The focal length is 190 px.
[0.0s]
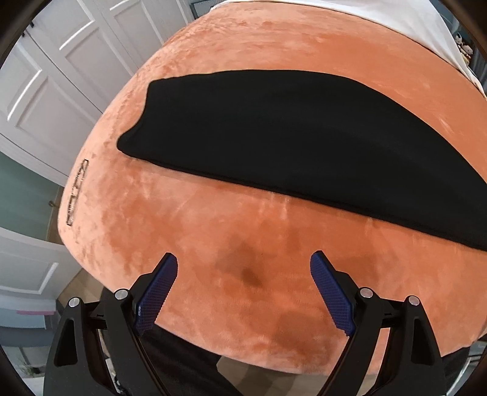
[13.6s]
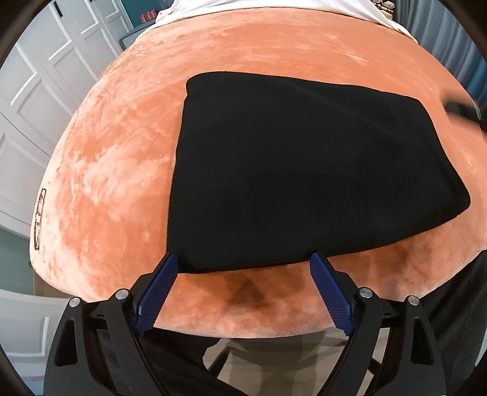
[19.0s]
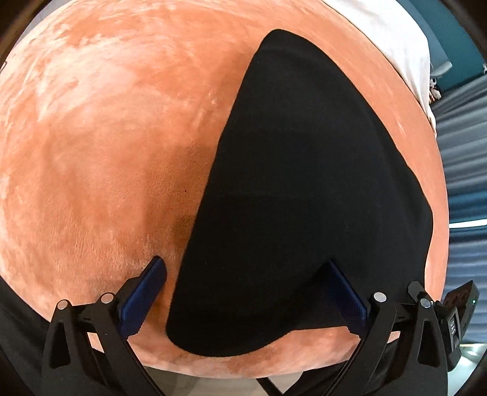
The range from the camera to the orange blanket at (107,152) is 0.088 metres.
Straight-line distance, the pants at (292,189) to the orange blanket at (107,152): 0.113 metres.
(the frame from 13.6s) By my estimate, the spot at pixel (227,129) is 0.164 metres from the camera.
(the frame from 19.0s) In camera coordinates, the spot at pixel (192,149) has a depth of 0.111 metres.
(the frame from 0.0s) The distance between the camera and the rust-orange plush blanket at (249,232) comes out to 0.202 metres.
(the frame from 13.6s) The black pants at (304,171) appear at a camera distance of 0.144 metres.
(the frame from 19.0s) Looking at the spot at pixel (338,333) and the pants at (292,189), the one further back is the spot at pixel (338,333).
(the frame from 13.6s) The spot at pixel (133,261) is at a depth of 0.171 metres.
